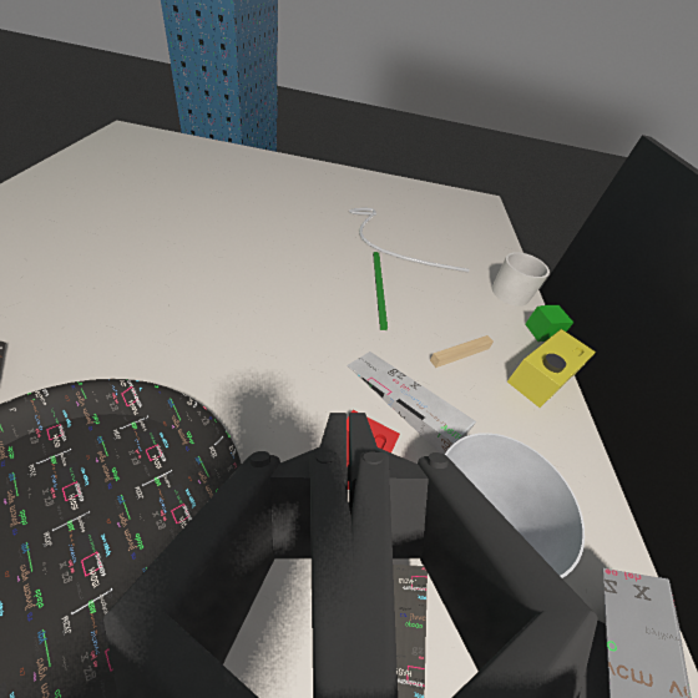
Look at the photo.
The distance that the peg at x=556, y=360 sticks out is 8 millimetres.
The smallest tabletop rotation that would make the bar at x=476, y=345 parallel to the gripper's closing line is 28°.
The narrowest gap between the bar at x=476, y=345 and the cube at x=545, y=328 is 86 millimetres.
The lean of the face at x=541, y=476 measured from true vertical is 5°.
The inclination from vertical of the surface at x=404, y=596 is 55°.
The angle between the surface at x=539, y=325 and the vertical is 0°.
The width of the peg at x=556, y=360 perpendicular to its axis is 24 millimetres.
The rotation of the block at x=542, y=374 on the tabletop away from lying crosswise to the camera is 40°.
